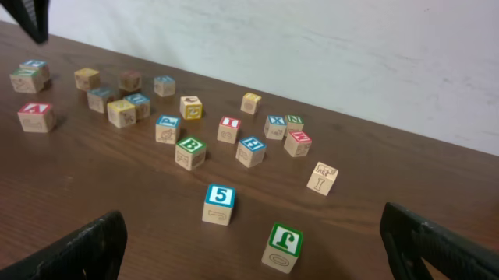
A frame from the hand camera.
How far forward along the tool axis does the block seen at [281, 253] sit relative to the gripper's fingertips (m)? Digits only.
0.098
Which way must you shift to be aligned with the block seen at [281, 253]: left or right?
right
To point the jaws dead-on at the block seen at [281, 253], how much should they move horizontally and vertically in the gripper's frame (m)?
right 0.032; down 0.124
